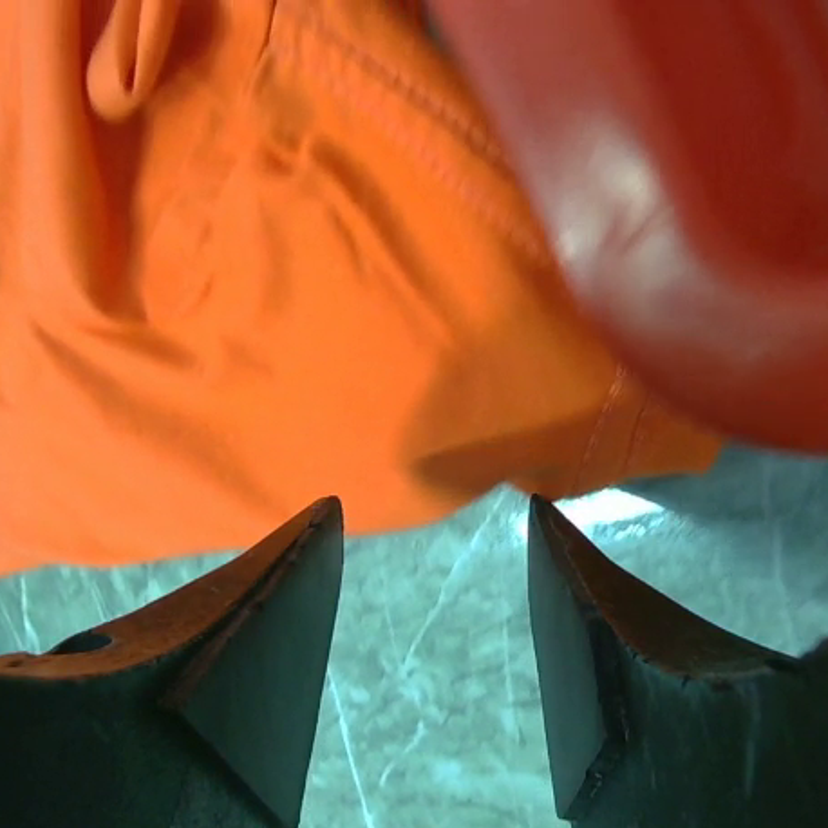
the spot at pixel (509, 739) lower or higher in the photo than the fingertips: lower
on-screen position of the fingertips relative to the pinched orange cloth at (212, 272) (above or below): below
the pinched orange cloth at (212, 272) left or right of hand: left
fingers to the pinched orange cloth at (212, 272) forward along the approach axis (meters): 0.073
